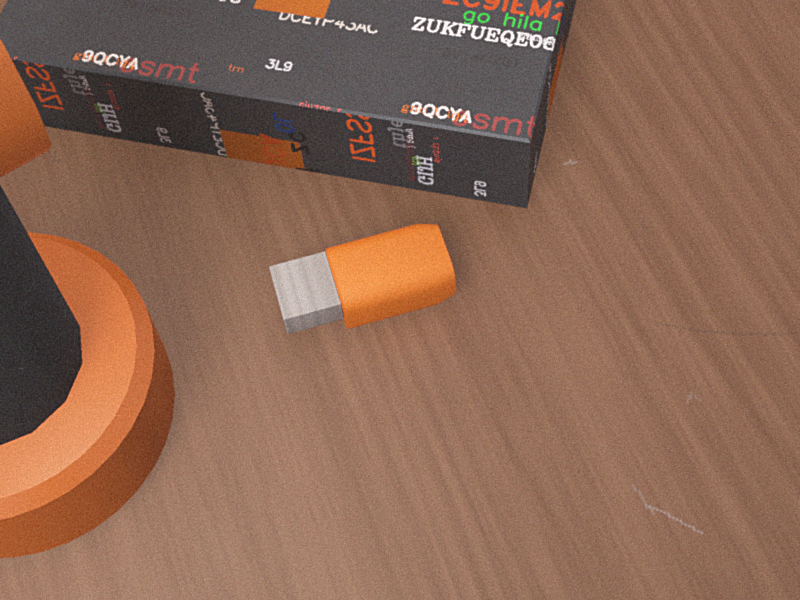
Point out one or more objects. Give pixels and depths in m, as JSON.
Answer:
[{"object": "plug", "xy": [366, 279], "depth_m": 0.377}]

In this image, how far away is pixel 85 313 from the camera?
35.7 centimetres

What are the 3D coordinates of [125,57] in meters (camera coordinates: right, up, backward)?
(-0.086, 0.076, -0.402)

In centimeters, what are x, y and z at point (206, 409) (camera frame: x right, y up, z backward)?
(-5.7, -3.2, -37.9)

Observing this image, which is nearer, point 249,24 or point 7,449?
point 7,449

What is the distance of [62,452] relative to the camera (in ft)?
1.103

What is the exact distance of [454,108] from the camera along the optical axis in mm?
385

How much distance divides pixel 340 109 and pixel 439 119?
0.030m

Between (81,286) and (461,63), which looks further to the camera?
(461,63)

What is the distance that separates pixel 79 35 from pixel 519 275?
0.158 metres

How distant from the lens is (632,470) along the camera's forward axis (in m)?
0.362

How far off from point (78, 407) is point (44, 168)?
0.380 ft

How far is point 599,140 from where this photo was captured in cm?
42.0

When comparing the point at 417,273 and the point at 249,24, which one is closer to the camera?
the point at 417,273

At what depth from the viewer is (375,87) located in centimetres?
39.0

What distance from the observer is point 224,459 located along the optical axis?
37.1 centimetres

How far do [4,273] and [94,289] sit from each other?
65mm

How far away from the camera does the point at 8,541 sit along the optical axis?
34.5cm
